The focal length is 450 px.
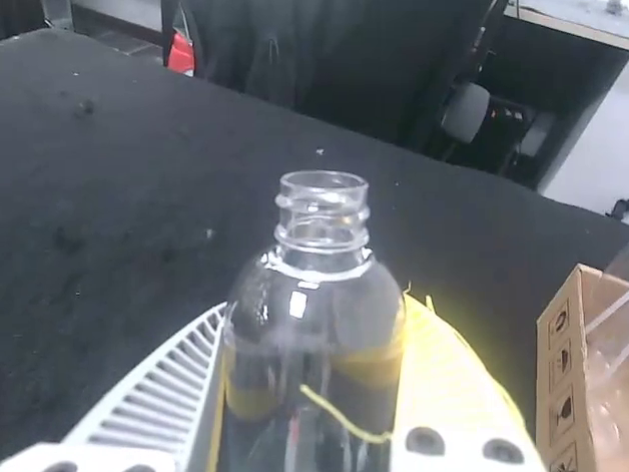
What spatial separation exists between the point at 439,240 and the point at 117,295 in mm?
232

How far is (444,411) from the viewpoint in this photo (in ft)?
0.281

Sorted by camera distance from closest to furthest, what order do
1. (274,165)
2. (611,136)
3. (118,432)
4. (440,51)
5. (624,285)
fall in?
(118,432), (624,285), (274,165), (440,51), (611,136)

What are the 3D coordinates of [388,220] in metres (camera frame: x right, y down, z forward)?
(0.058, -0.012, 0.362)

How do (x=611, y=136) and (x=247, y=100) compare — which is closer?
(x=247, y=100)

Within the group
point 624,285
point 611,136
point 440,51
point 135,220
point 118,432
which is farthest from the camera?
point 611,136

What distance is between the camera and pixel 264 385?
0.320ft

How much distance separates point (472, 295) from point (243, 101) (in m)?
0.302

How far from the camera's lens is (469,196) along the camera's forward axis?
412 mm

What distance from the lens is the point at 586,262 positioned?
0.370m

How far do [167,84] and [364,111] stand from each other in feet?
0.982

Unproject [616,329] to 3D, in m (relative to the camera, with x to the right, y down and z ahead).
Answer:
(0.167, 0.052, 0.257)

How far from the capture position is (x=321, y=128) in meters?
0.461

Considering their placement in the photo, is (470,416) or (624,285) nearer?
(470,416)

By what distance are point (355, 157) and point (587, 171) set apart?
1.474 metres

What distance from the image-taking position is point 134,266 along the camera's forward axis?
27.8 cm

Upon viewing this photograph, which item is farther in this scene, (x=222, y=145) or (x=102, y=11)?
(x=102, y=11)

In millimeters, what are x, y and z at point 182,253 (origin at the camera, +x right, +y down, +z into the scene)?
(-85, 11, 293)

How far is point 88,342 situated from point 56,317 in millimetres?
26

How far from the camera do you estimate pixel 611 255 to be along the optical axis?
1.263 feet

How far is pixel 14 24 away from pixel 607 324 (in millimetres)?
1829

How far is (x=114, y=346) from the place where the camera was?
0.235 metres

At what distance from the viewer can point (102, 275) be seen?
0.269 meters
